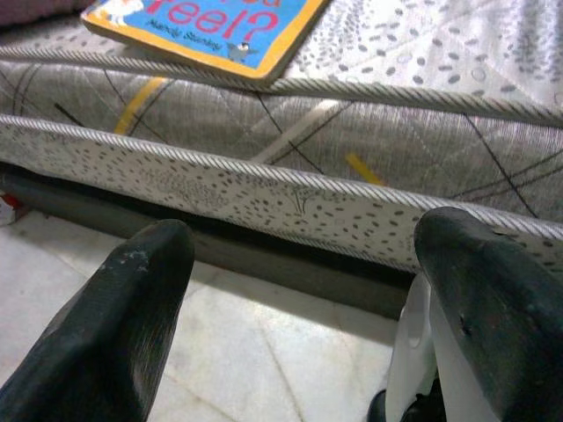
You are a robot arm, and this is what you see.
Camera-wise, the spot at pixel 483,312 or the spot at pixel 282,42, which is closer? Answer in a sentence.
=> The spot at pixel 483,312 is in front.
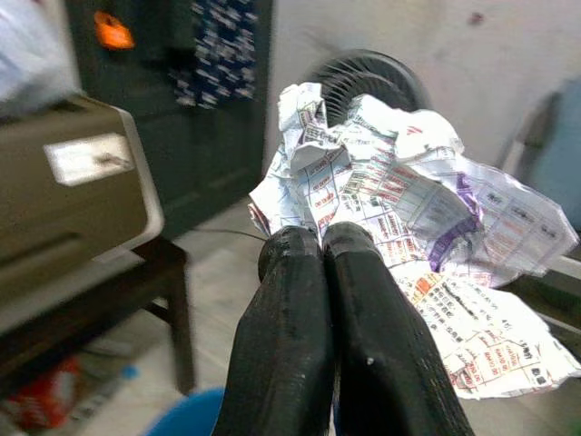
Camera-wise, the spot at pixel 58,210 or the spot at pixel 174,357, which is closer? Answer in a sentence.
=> The spot at pixel 58,210 is in front.
